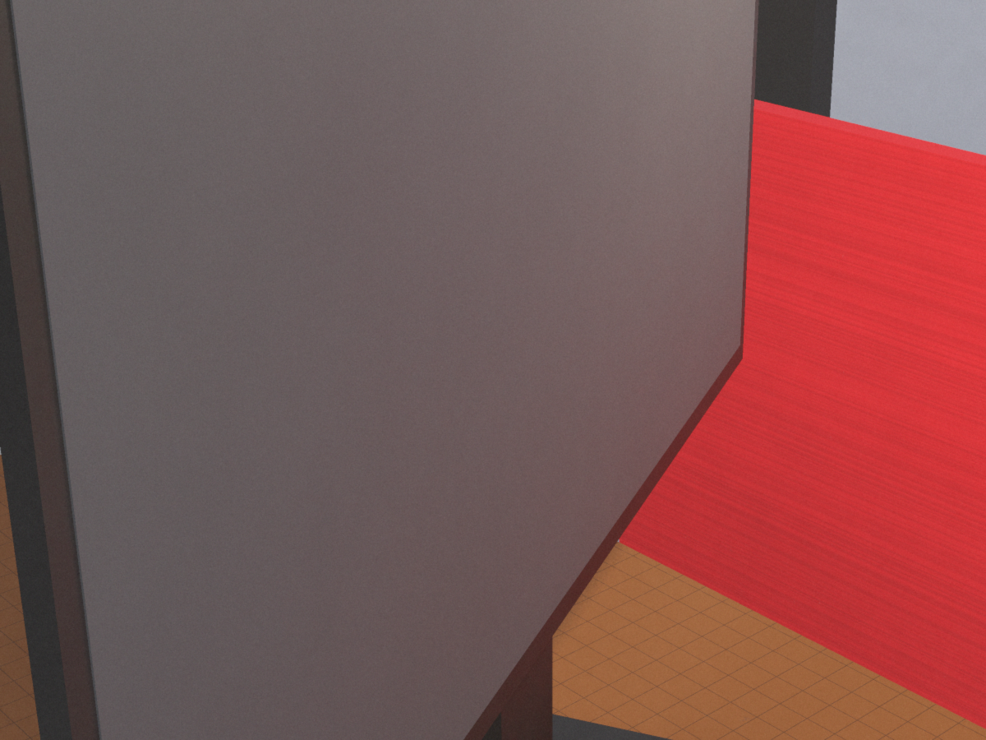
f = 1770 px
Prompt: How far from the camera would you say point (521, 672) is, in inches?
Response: 24.9

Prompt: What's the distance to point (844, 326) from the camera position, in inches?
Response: 50.0

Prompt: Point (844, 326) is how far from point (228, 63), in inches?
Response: 37.1

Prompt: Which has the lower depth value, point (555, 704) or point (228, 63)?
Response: point (228, 63)

